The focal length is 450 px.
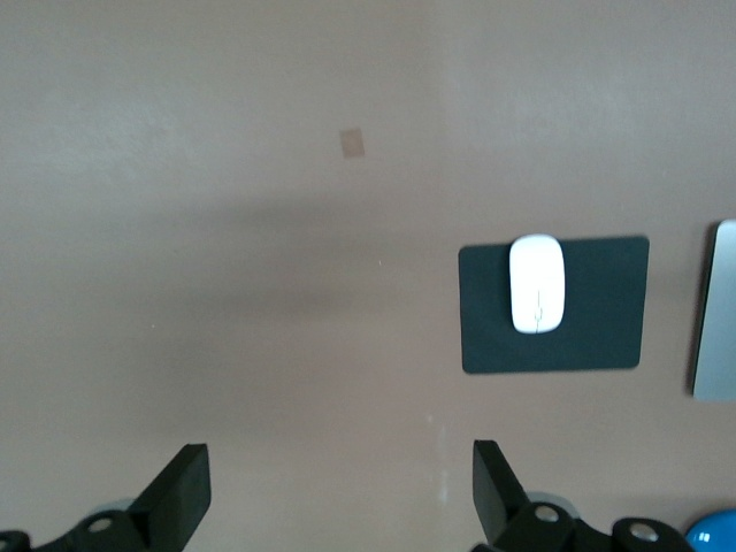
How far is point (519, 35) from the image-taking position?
441 millimetres

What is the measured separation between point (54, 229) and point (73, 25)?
0.235 metres

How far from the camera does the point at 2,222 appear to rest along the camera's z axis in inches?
21.81

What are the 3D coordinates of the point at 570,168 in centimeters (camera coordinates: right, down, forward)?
(21.2, -12.0, 47.2)

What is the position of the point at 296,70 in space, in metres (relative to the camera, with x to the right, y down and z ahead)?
(-0.080, -0.223, 0.471)

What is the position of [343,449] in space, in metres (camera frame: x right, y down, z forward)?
(-0.038, 0.227, 0.599)

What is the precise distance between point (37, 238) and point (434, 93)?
20.26 inches

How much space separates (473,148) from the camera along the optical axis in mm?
476

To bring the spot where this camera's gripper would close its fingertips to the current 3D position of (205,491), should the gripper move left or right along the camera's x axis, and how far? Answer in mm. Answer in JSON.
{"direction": "left", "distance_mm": 45}

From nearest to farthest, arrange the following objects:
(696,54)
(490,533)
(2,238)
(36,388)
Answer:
1. (490,533)
2. (696,54)
3. (2,238)
4. (36,388)

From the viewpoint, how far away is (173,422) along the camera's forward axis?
61.4 centimetres

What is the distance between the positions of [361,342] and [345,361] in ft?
0.113

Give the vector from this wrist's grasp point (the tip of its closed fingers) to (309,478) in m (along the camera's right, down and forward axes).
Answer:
(-0.076, 0.214, 0.454)

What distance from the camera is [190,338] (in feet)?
1.886

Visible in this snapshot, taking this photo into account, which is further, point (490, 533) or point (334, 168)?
point (334, 168)

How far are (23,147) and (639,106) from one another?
690 mm

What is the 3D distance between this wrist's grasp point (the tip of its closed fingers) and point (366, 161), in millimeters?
379

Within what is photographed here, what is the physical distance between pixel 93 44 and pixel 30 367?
43.4 cm

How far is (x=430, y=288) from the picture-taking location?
524mm

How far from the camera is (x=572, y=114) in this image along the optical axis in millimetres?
457

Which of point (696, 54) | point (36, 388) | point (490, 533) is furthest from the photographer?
point (36, 388)

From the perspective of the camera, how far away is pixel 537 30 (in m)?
0.438

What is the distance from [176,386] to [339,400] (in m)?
0.223

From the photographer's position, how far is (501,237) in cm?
50.0

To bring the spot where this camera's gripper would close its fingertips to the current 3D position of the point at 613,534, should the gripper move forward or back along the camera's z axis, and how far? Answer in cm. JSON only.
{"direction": "back", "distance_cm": 6.6}

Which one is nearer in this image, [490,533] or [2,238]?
[490,533]

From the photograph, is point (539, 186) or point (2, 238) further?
point (2, 238)
